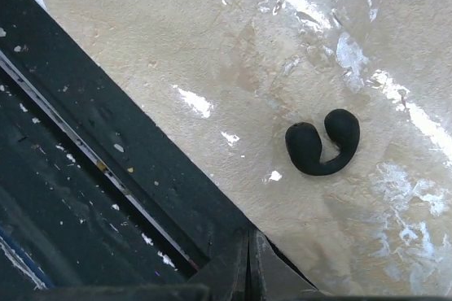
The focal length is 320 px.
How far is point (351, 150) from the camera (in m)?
0.12
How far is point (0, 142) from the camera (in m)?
0.16
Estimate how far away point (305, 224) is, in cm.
13.1
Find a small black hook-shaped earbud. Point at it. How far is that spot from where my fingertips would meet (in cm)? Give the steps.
Where the fingertips would meet: at (249, 234), depth ≈ 14.9 cm
Small black hook-shaped earbud: at (342, 126), depth ≈ 11.6 cm
Ahead = object depth - fingertip depth = 11.6 - 14.9 = -3.3 cm
Right of the fingertips ≈ 3.4 cm
Down from the fingertips ≈ -4.3 cm
Straight-line distance = sqrt(ahead^2 + right^2 + down^2) = sqrt((-3.3)^2 + 3.4^2 + (-4.3)^2) = 6.4 cm
